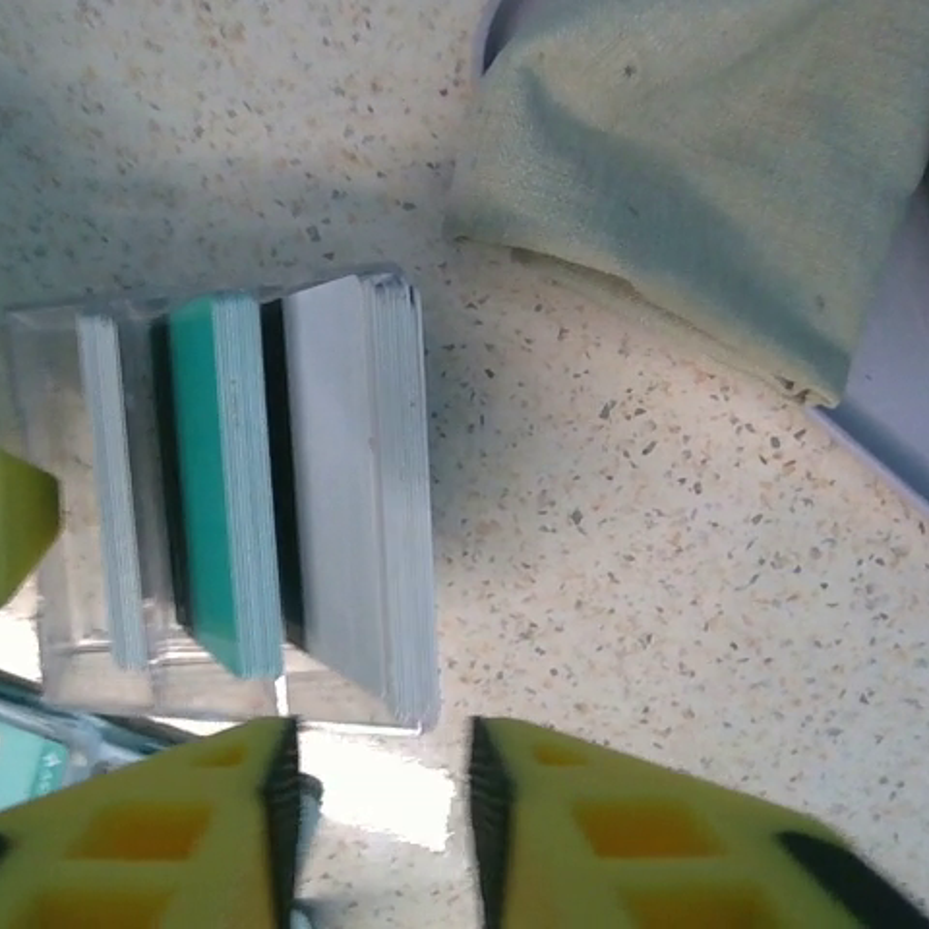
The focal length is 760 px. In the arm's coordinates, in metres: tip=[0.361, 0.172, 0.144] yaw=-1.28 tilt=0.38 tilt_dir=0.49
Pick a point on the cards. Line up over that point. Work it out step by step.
Cards: at (223, 484)
Spot straight below the gripper: (406, 631)
Gap right in the image ≈ -0.040 m
Gap up in the image ≈ 0.026 m
Image right, in the arm's axes = (cos(yaw), sin(yaw)) = (cos(-1.28), sin(-1.28)) = (0.287, -0.958)
Image up, in the arm's axes = (-sin(yaw), cos(yaw)) = (0.958, 0.287)
Move = gap right × image right + gap up × image up = -0.040 × (0.287, -0.958) + 0.026 × (0.958, 0.287) = (0.013, 0.046) m
Goal = tip + move = (0.361, 0.172) + (0.013, 0.046) = (0.374, 0.218) m
Distance to move = √(0.013² + 0.046²) = 0.048 m
Already lined up (within 0.02 m)? 0.048 ≥ 0.02, so no
